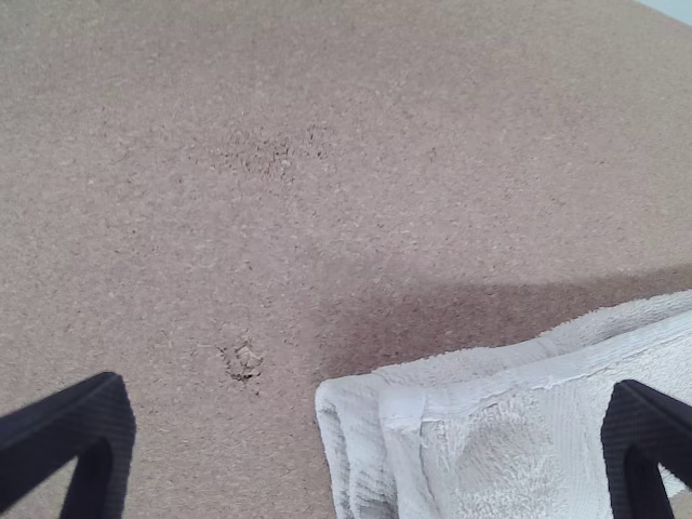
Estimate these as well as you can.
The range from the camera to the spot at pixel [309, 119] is 210 mm.
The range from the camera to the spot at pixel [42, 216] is 176 mm.
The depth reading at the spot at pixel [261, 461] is 191 mm.
